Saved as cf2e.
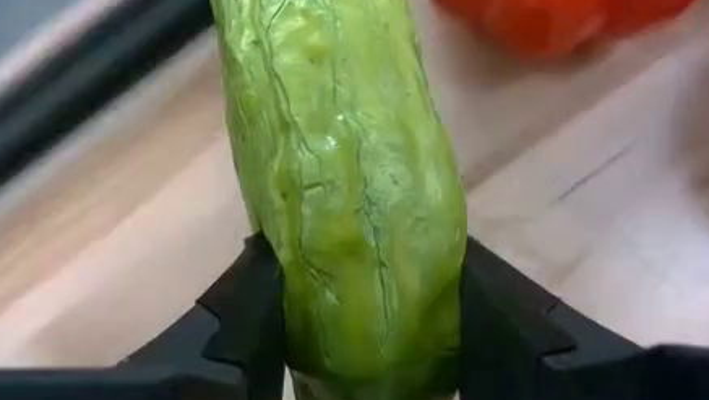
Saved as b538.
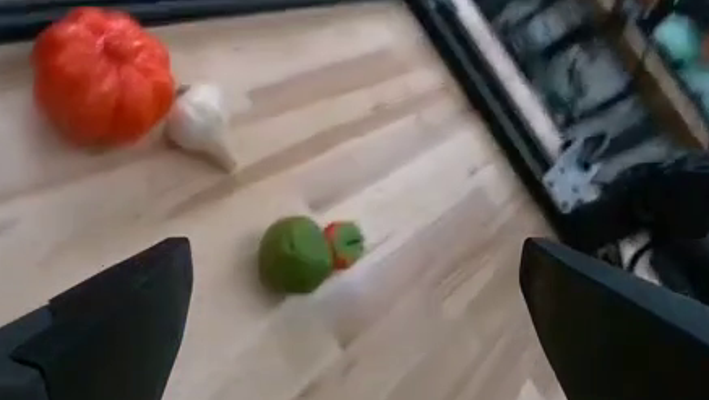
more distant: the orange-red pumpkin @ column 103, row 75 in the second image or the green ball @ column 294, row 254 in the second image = the green ball
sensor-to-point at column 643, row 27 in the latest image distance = 1.515 metres
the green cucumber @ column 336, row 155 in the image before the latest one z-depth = 0.086 metres
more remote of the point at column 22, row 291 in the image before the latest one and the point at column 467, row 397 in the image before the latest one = the point at column 22, row 291 in the image before the latest one
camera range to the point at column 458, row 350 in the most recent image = 0.453 metres
